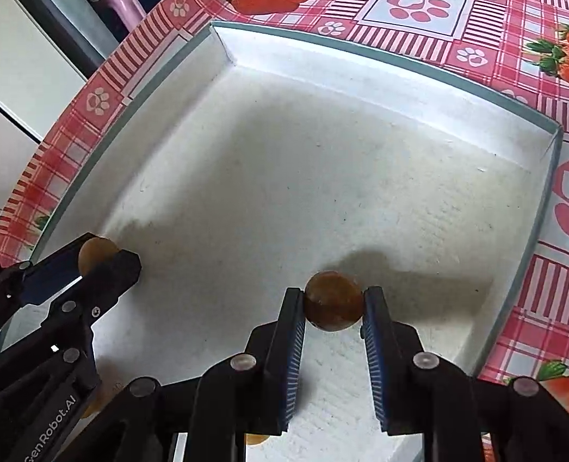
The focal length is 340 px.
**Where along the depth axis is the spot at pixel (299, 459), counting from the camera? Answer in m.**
Estimated at 0.11 metres.

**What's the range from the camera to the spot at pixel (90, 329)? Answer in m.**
0.11 metres, roughly.

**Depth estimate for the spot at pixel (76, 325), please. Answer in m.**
Depth: 0.11 metres.

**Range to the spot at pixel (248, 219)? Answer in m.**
I'd estimate 0.16 metres.

